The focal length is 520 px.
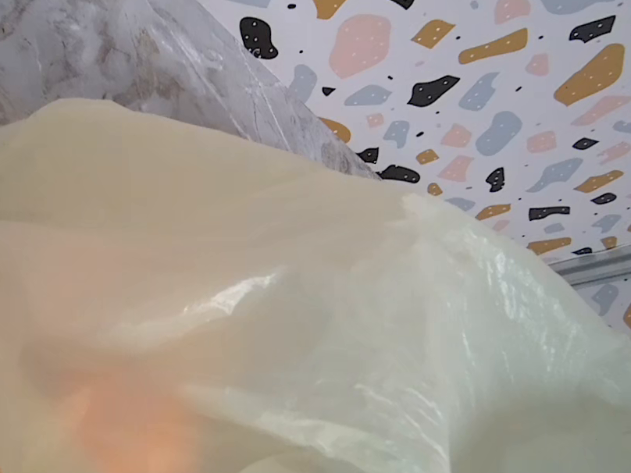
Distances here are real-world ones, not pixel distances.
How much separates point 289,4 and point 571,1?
21.3cm

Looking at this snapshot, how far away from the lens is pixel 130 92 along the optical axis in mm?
340

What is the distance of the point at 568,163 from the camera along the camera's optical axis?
693 millimetres

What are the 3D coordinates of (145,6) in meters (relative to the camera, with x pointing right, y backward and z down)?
(-0.121, -0.378, -0.153)

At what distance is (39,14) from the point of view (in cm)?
29.2

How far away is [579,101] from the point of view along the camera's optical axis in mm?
616

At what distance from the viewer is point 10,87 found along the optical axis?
0.260 metres

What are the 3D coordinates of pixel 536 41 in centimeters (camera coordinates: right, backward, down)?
(16.9, -55.1, -14.7)

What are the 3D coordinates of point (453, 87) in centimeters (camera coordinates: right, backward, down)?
(11.6, -58.5, -12.6)

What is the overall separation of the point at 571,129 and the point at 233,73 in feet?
1.193

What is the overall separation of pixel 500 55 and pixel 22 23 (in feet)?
1.370

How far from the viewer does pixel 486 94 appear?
23.43 inches

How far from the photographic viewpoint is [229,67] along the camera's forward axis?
450 mm

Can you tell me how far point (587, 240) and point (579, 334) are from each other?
674 mm

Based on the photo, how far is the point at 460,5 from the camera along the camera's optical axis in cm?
51.0

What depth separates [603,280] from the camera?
863 mm
